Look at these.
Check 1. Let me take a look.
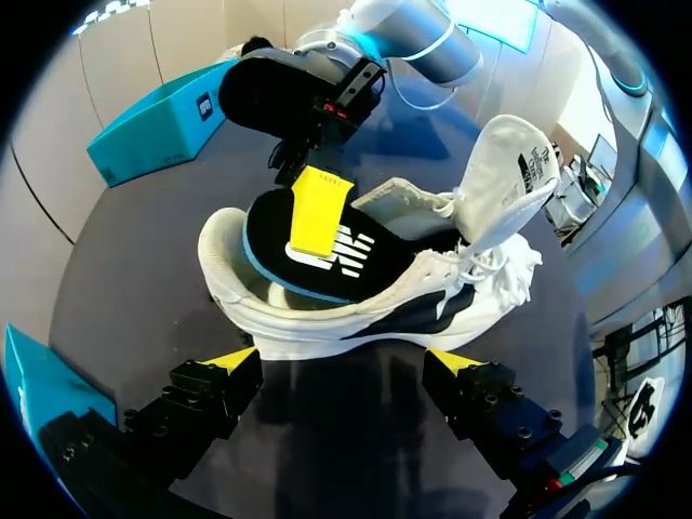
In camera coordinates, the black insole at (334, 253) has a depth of 11.5 centimeters.
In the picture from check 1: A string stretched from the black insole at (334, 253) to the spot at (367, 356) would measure 10.8 centimeters.
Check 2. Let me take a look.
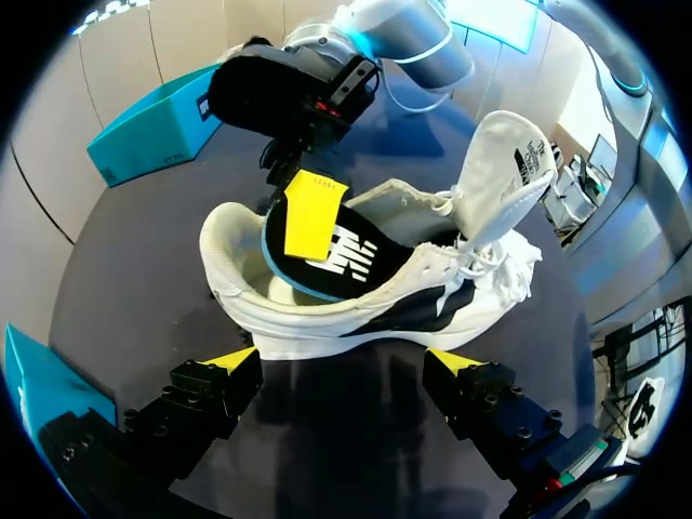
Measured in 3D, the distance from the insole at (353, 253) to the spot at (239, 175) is 26.5 centimeters.
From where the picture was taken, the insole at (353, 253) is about 12.3 centimeters away.
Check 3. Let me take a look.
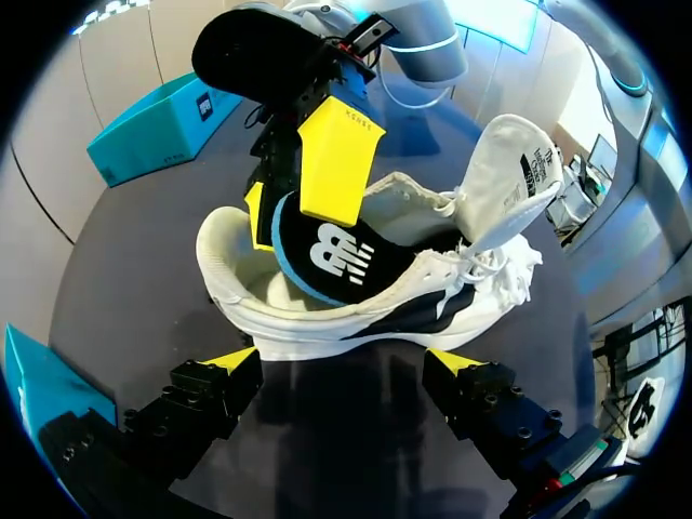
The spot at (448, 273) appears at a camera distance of 10.4 centimeters.
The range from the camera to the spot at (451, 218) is 13.3 centimeters.
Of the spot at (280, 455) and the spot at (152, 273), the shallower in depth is the spot at (280, 455).
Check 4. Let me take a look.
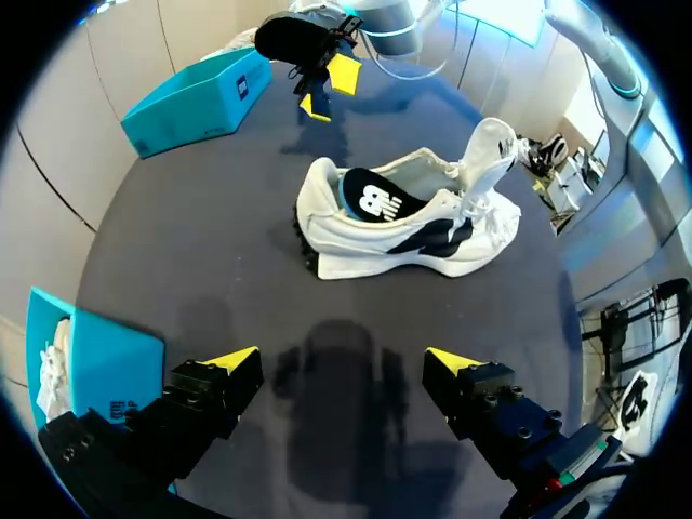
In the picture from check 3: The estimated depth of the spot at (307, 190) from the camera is 7.1 centimeters.
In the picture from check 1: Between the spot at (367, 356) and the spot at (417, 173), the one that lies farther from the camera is the spot at (417, 173).
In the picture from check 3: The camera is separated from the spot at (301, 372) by 17.2 centimeters.
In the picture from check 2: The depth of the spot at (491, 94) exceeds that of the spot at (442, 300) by 118.8 centimeters.
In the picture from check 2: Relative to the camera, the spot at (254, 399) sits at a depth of 15.6 centimeters.
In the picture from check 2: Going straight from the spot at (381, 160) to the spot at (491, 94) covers 217.0 centimeters.
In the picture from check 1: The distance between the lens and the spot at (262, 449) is 13.4 centimeters.
